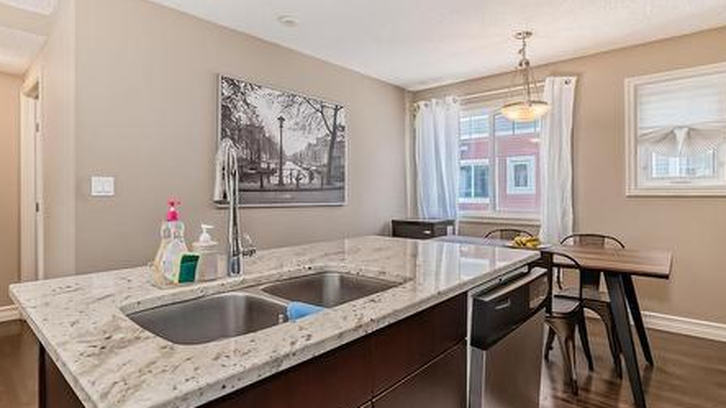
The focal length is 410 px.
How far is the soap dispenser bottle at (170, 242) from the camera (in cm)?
117.6
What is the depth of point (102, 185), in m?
2.453
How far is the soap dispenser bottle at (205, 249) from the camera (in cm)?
121.6
